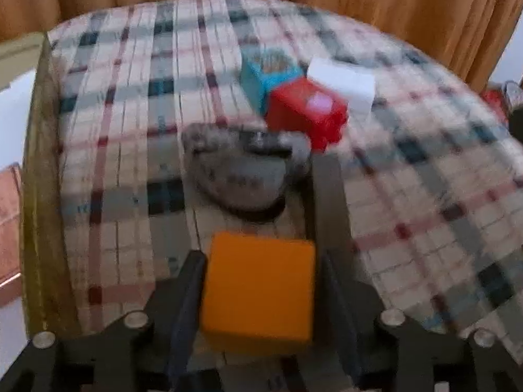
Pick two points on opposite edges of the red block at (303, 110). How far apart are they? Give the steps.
Actual span ≈ 5.0 cm
Endpoints: (269, 94), (341, 129)
Apparent span = √((341 - 269)² + (129 - 94)²) = 80 px
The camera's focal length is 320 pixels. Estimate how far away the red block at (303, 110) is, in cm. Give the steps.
Distance = focal length × actual span / apparent span = 320 × 5.0 / 80 = 20.0 cm
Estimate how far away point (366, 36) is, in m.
0.303
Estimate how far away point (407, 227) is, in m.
0.168
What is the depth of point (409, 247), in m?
0.160
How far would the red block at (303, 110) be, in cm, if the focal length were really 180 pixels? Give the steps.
Distance = focal length × actual span / apparent span = 180 × 5.0 / 80 = 11.2 cm
